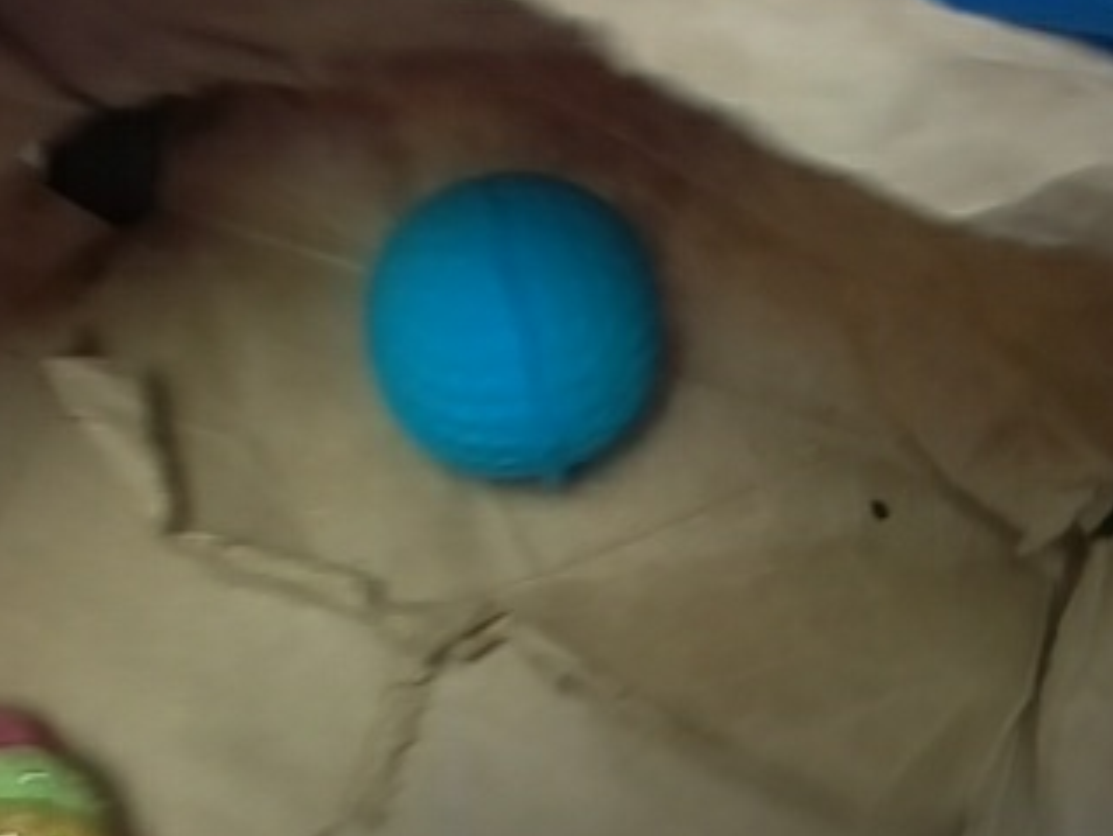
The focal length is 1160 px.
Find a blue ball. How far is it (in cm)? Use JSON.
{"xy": [512, 323], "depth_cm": 14.1}
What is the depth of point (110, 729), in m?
0.158
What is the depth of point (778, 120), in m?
0.070
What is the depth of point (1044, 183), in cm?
6.9
